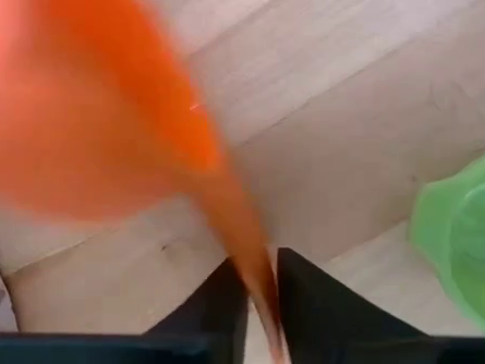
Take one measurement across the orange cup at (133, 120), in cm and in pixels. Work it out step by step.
Physical size ≈ 6.9 cm
Edge pixels: (67, 220), (178, 55)
Size in the image = √((178 − 67)² + (220 − 55)²) = 199 px
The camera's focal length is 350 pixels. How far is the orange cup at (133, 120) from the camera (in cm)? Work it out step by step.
Depth = focal length × physical size / size in the image = 350 × 6.9 / 199 = 12.1 cm
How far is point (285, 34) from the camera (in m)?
0.109
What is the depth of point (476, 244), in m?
0.100
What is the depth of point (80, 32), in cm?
11.1
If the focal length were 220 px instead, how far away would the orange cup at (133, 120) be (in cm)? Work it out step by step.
Depth = focal length × physical size / size in the image = 220 × 6.9 / 199 = 7.6 cm
